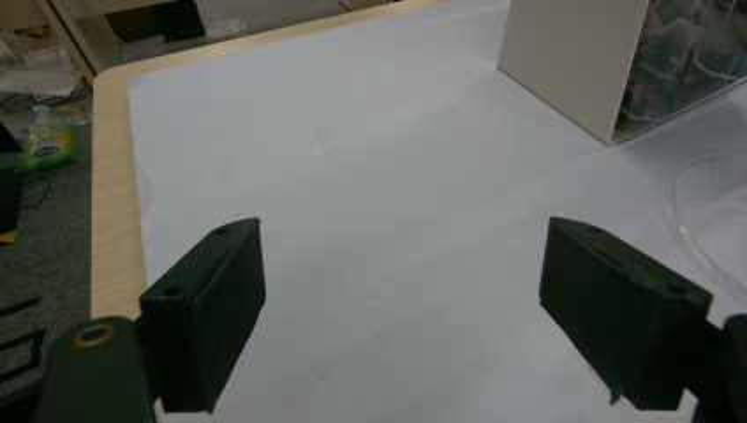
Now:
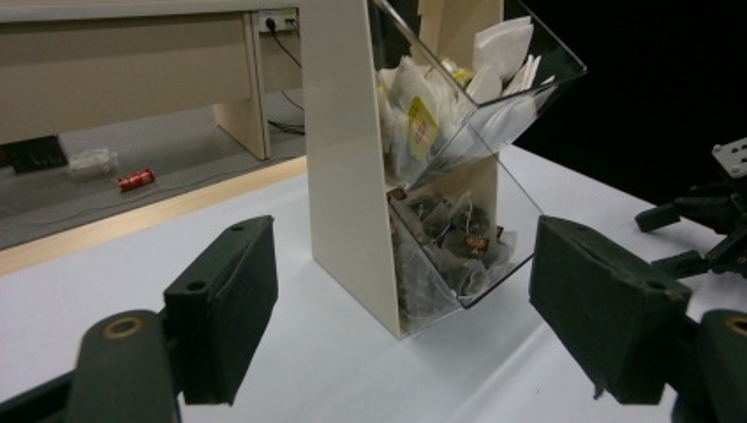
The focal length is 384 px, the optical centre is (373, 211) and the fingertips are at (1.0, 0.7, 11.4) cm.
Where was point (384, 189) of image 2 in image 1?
out of view
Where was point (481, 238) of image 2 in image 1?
out of view
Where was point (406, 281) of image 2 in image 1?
[644, 64]
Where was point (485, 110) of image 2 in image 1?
out of view
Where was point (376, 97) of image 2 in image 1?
out of view
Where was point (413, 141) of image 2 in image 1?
out of view
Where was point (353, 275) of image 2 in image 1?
[555, 76]
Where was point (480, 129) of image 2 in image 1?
out of view
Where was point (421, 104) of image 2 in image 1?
out of view
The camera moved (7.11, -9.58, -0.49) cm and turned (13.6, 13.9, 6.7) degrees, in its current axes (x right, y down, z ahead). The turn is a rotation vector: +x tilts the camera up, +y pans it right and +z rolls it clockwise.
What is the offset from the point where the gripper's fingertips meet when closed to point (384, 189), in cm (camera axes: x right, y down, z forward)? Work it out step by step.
Match in image 1: out of view, so can't triangulate
Estimated depth ≈ 25.3 cm
Right of the camera = (x - centre x) · depth / focal length = (384 - 373) · 25.3 / 384 = 0.7 cm
Down from the camera = (y - centre y) · depth / focal length = (189 - 211) · 25.3 / 384 = -1.4 cm
From the fingertips = (right, down, depth) - fingertips = (0.7, -1.4, 25.3) - (1.0, 0.7, 11.4) = (-0.3, -2.1, 13.9) cm
Would closing now pinch that exact spot? no
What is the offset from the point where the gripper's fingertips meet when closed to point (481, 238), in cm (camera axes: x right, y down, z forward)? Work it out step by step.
Match in image 1: out of view, so can't triangulate
Estimated depth ≈ 31.4 cm
Right of the camera = (x - centre x) · depth / focal length = (481 - 373) · 31.4 / 384 = 8.8 cm
Down from the camera = (y - centre y) · depth / focal length = (238 - 211) · 31.4 / 384 = 2.2 cm
From the fingertips = (right, down, depth) - fingertips = (8.8, 2.2, 31.4) - (1.0, 0.7, 11.4) = (7.8, 1.5, 20.0) cm
Would closing now pinch that exact spot? no
